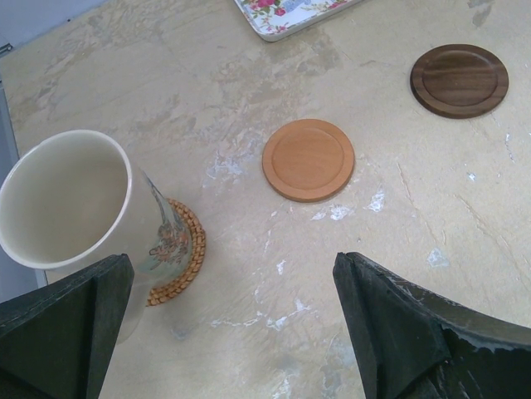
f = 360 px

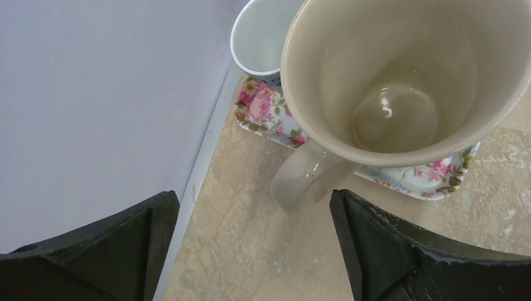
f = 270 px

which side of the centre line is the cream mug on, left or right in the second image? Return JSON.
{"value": "right"}

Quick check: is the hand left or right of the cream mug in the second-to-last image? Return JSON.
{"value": "right"}

